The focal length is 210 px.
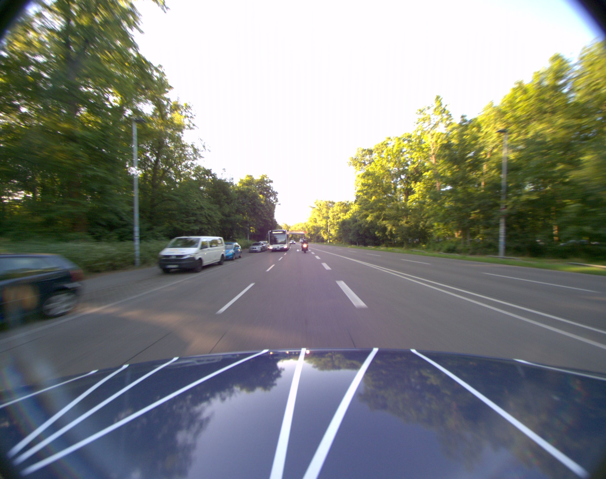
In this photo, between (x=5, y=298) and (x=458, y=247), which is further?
(x=458, y=247)

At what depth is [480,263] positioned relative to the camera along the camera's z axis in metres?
12.0

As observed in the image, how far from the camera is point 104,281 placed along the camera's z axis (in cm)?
929

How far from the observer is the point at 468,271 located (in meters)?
9.41

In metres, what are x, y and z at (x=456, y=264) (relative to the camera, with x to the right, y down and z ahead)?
(8.39, 1.26, 11.71)

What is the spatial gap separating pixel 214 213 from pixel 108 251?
13.1m

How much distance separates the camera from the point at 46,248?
32.1 ft

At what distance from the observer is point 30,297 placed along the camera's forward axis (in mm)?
4205

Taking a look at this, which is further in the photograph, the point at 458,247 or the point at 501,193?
the point at 458,247

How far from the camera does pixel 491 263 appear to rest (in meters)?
11.4

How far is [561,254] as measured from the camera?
13092 mm

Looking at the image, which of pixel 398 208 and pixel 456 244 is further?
pixel 398 208

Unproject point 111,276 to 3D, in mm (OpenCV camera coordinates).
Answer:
(-9331, 1679, 10310)

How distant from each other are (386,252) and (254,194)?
2109 cm

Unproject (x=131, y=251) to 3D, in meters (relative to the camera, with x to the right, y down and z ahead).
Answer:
(-9.59, 0.54, 11.78)

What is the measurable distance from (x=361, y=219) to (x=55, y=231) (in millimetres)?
36393

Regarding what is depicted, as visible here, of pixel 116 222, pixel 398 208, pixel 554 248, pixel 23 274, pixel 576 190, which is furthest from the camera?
pixel 398 208

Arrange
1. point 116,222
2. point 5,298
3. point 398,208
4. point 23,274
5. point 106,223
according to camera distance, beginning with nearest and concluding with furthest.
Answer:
point 5,298 → point 23,274 → point 106,223 → point 116,222 → point 398,208

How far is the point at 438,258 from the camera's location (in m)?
15.3

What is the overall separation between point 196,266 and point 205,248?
1.04 m

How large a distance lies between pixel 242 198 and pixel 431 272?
2789cm

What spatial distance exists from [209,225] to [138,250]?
1020 cm

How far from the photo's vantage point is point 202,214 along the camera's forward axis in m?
20.8
